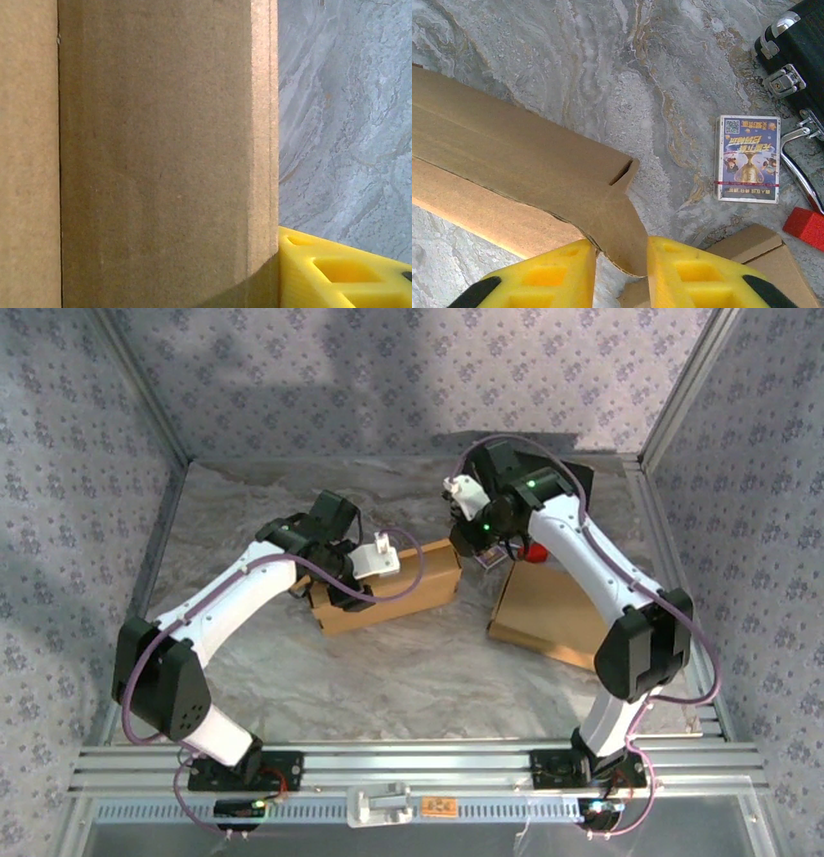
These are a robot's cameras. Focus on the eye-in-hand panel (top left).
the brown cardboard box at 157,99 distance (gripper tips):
5.1 cm
